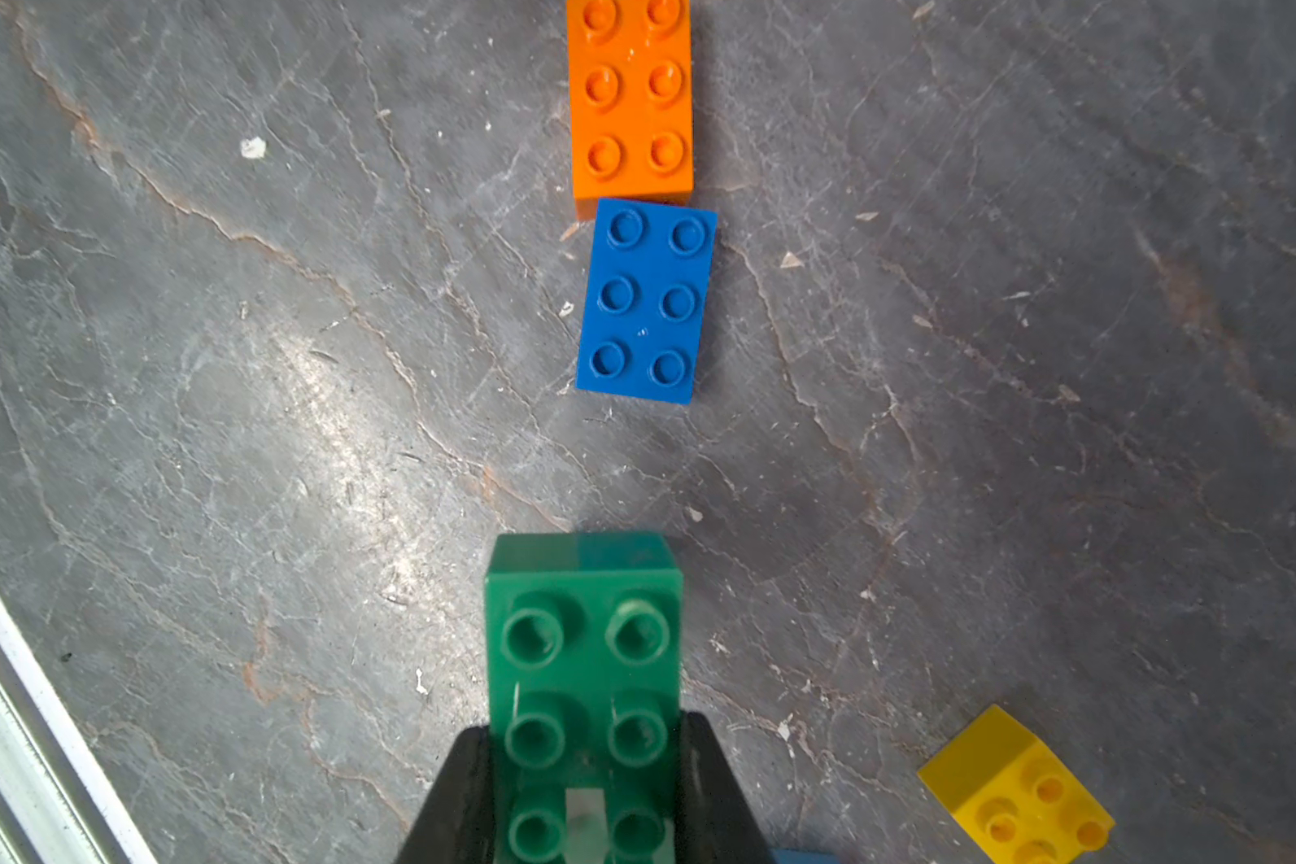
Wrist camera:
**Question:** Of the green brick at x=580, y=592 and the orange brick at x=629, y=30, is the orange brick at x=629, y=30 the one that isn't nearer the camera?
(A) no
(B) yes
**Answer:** B

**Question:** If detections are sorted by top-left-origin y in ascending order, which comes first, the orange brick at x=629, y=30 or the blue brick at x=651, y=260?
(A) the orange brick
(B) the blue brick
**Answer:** A

